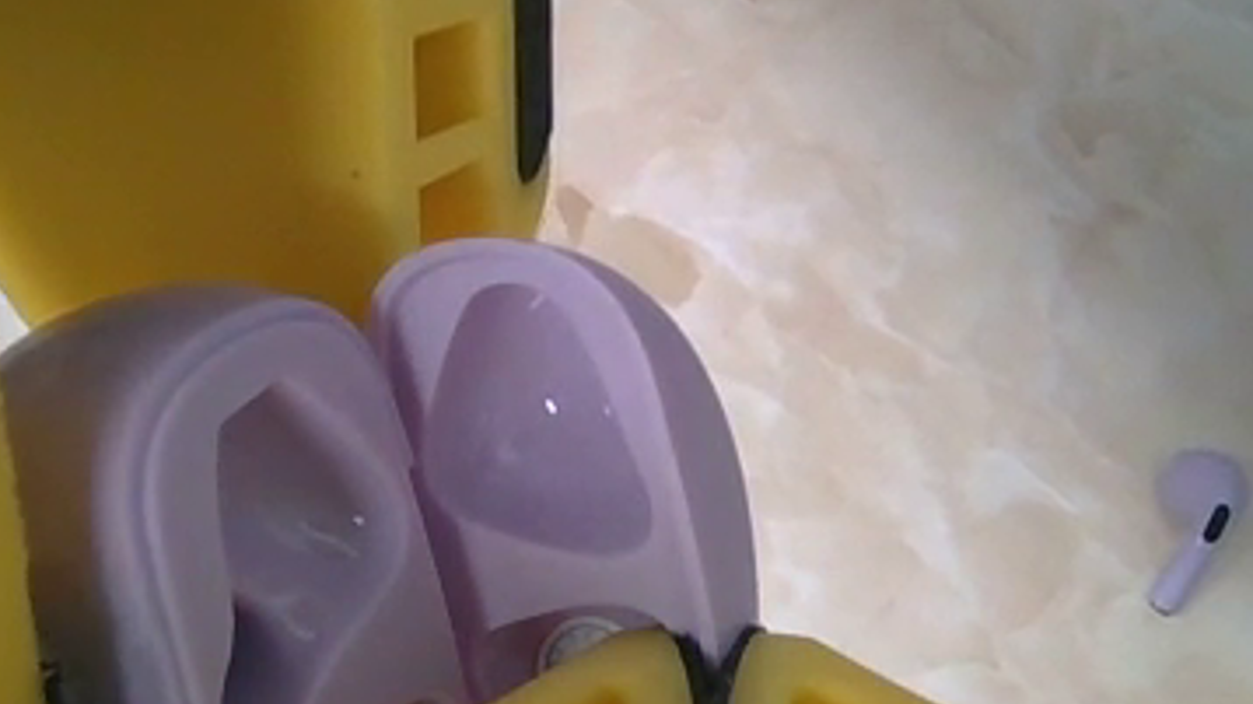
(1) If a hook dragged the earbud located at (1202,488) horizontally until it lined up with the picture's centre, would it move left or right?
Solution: Left.
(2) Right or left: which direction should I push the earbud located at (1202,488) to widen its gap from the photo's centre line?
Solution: Right.
